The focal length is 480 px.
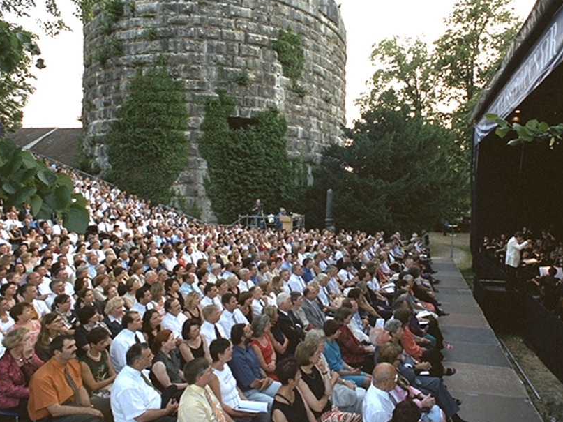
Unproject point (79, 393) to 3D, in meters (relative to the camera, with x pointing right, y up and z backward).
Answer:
(-1.79, -1.63, -4.58)

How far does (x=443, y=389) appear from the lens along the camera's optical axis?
220 inches

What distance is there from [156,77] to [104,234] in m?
13.6

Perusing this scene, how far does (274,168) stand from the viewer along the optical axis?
27.0 m

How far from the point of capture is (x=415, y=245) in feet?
56.3

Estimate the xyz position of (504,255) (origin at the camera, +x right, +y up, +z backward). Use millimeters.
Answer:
(6971, -1398, -14436)

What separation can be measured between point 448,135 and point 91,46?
68.0 feet

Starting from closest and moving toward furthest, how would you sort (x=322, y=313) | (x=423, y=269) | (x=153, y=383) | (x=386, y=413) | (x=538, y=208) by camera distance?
(x=386, y=413)
(x=153, y=383)
(x=322, y=313)
(x=423, y=269)
(x=538, y=208)

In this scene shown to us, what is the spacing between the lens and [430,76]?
30.0m

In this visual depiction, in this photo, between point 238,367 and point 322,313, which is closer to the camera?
point 238,367

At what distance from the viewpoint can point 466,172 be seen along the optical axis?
25.9m

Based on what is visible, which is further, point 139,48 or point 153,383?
point 139,48

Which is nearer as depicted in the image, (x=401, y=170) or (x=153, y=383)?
(x=153, y=383)

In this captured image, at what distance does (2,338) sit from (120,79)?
23.6 meters

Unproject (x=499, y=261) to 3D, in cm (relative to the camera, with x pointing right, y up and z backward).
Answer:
(672, -155, -1424)

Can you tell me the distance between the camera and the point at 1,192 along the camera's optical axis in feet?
7.57

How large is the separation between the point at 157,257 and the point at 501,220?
38.7ft

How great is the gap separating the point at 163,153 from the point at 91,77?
6.72 meters

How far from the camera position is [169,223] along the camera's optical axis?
66.6 ft

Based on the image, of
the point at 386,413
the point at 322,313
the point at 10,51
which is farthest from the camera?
the point at 322,313

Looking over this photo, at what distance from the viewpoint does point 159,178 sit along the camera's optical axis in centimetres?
2647

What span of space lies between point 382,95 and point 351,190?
14203 millimetres

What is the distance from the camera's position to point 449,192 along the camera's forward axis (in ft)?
77.8
